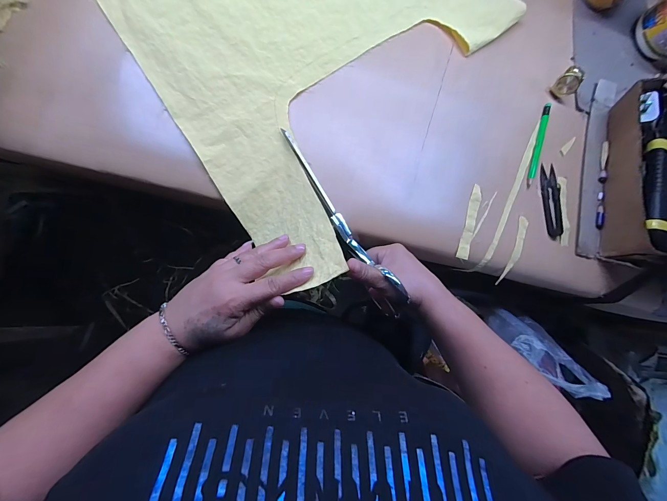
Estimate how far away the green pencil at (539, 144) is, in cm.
40.4
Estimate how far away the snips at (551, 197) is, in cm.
40.0
